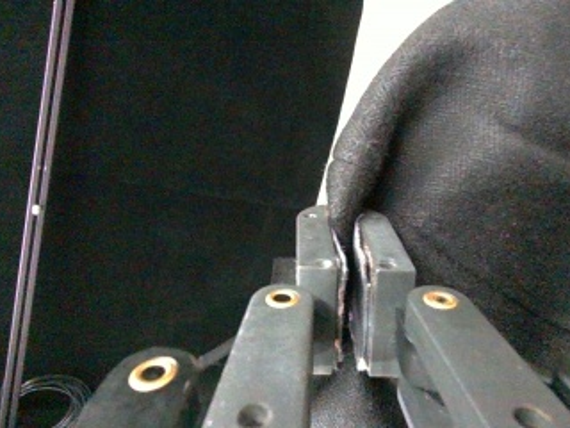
Prompt: Distance of the surface at (221, 47) from the lens?
Response: Approx. 42.4 inches.

Prompt: I'd like the distance from the camera to the surface at (237, 136).
Response: Approx. 45.9 inches.

Prompt: The surface at (40, 395) from the surface at (15, 312), distance?
Response: Approx. 12.0 inches.

Prompt: how far apart the surface at (77, 68) and the surface at (237, 136)
Response: Approx. 17.1 inches.

Prompt: Need depth of the surface at (15, 312) from the camera.
Response: Approx. 41.7 inches.

Prompt: How far is the surface at (221, 47) away from the surface at (148, 173)?
Response: Approx. 16.0 inches.

